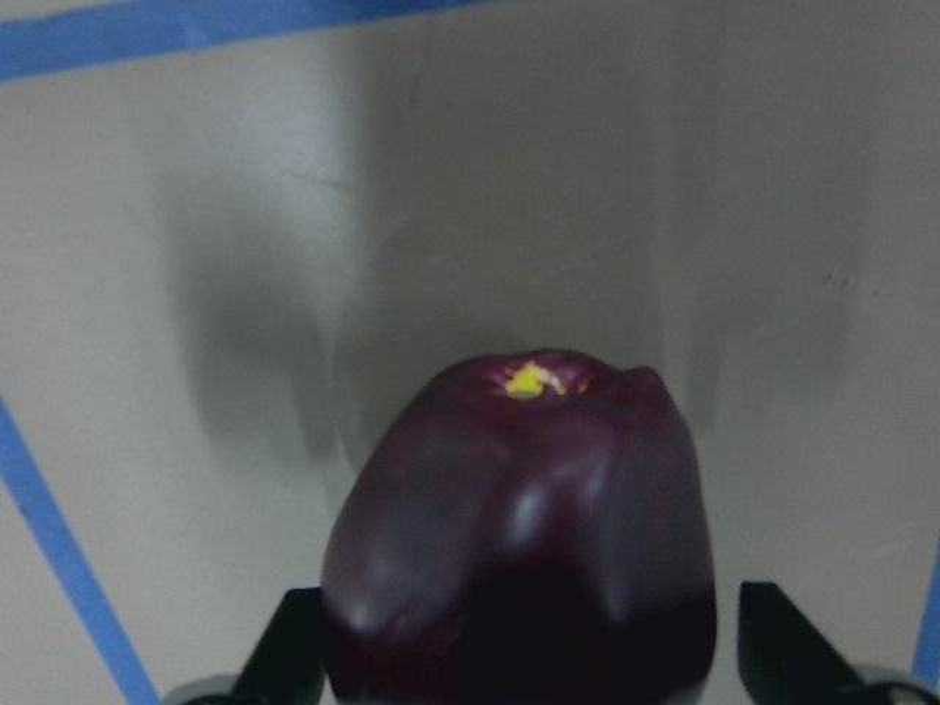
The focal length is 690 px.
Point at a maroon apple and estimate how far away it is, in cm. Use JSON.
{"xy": [520, 554], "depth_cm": 12.9}
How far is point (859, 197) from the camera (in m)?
0.152
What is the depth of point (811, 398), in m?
0.176
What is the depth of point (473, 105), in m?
0.138
